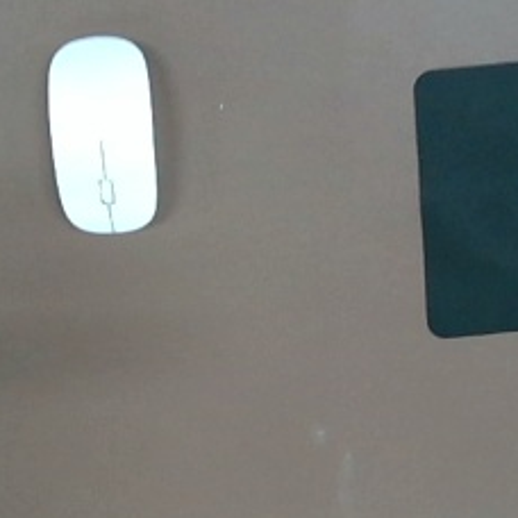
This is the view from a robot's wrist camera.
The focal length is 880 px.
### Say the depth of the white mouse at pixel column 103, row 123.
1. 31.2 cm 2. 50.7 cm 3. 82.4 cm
2.

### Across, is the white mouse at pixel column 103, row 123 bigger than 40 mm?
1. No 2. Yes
2.

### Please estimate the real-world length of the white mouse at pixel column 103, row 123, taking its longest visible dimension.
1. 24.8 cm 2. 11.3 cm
2.

